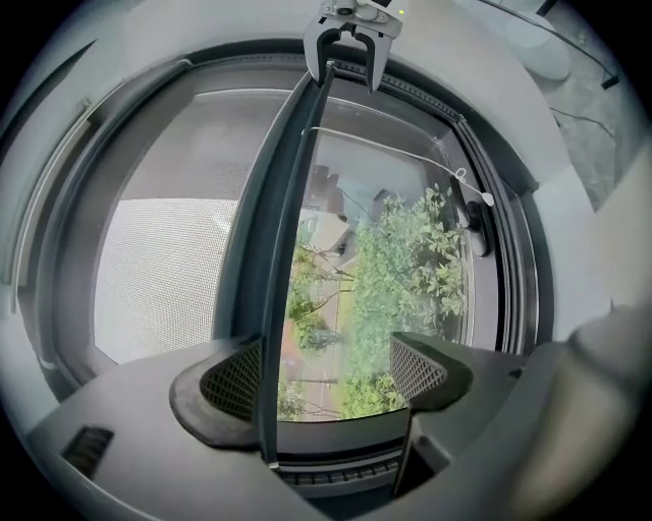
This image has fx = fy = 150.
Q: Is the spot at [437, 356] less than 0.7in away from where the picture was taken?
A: no
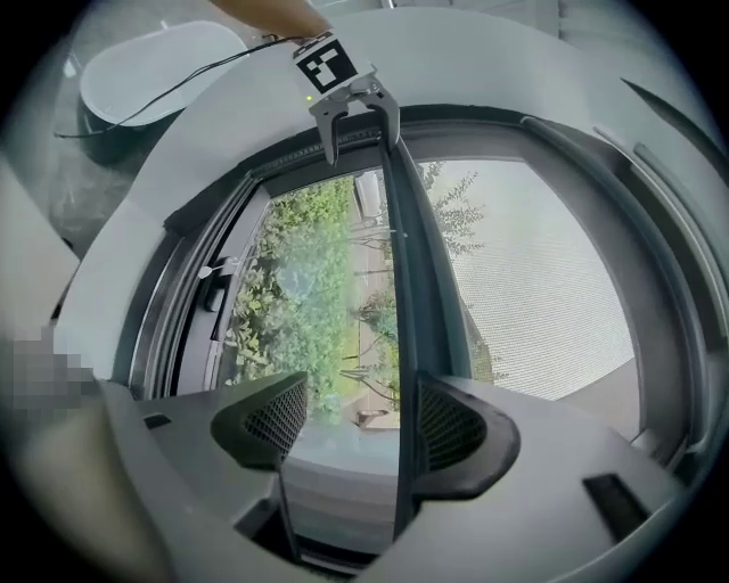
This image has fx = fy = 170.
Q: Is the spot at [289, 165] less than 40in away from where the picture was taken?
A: yes
